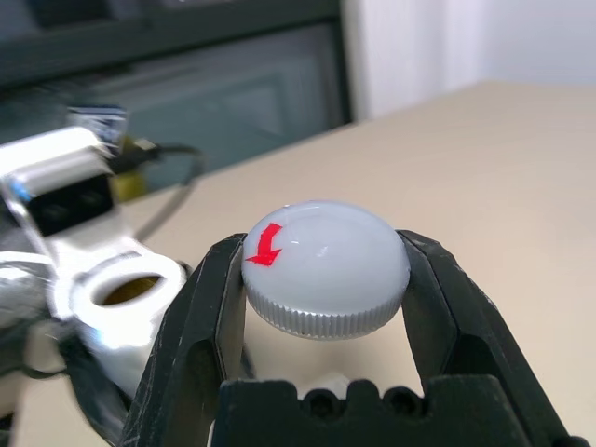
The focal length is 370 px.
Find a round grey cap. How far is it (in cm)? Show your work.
Location: (326, 265)
Edge pixels: (242, 270), (410, 270)
Span in the image = 410 − 242 = 168 px
Real span ≈ 5.0 cm
Depth = focal length × real span ÷ span in the image = 370 × 5.0 ÷ 168 = 11.0 cm
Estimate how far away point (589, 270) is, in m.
0.373
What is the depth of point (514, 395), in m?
0.066
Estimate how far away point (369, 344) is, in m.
0.344
